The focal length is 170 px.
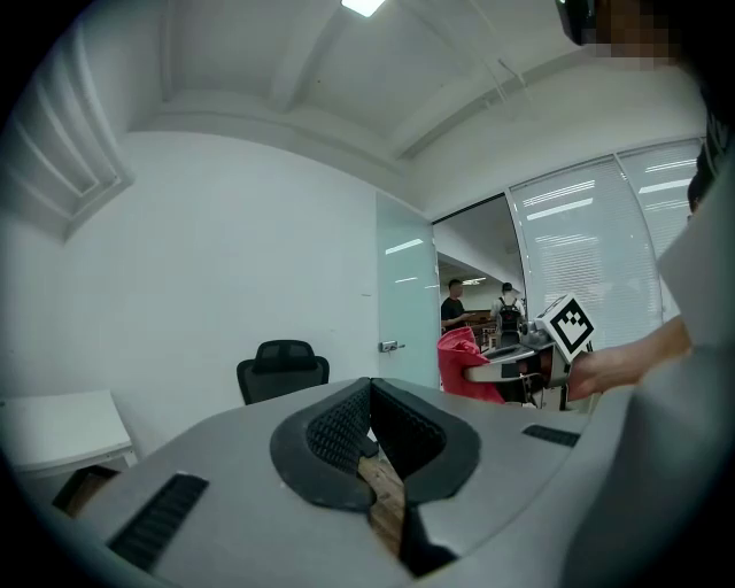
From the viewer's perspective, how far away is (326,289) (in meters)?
1.231

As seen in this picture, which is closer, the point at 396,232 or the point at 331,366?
the point at 331,366

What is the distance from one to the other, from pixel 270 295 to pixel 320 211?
0.755m

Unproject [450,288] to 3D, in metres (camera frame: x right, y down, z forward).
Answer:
(1.370, -0.075, 2.729)

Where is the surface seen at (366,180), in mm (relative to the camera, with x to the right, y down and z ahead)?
(-18, -1188, 1636)

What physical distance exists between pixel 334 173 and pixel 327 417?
1.779 m

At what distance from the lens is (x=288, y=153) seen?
1.144 meters

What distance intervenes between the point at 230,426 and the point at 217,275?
3.771ft

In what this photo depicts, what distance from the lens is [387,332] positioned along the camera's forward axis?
4.852 feet

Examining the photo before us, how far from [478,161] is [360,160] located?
4.678 feet

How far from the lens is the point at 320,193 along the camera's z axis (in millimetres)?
1289

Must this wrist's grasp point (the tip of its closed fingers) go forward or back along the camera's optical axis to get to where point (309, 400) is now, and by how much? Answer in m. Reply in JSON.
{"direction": "back", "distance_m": 0.032}

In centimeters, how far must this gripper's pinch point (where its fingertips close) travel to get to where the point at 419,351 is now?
172.2

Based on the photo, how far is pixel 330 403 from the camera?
0.075m

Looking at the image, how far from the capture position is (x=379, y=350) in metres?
1.277

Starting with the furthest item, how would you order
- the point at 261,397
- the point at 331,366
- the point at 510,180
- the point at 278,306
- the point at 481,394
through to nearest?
the point at 510,180
the point at 331,366
the point at 278,306
the point at 261,397
the point at 481,394

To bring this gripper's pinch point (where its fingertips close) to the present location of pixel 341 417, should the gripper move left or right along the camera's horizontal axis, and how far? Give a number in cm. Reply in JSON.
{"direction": "left", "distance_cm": 2.1}

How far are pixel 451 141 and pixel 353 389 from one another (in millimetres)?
2988

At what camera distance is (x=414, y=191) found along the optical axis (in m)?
2.270

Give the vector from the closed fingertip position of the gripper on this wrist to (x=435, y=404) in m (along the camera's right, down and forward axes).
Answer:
(0.025, 0.001, -0.037)

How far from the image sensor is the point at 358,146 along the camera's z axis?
173.0 cm

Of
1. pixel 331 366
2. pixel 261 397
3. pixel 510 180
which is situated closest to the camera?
pixel 261 397

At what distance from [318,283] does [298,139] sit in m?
1.439

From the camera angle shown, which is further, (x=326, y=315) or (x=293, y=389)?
(x=326, y=315)

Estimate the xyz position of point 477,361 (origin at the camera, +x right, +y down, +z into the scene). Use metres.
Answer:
(0.149, 0.093, 0.206)

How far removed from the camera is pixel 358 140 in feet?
5.729
